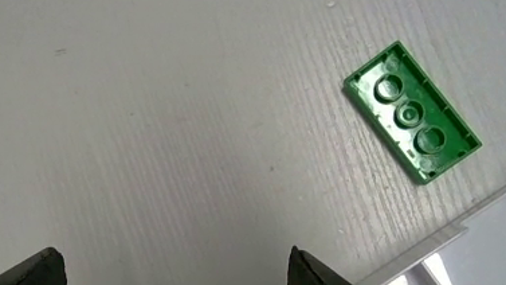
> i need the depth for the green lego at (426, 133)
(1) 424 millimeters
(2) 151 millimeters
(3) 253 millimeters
(3)
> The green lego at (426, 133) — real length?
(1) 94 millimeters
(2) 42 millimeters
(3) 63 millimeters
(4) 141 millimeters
(3)
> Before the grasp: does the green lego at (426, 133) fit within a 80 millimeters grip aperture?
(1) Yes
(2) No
(1)
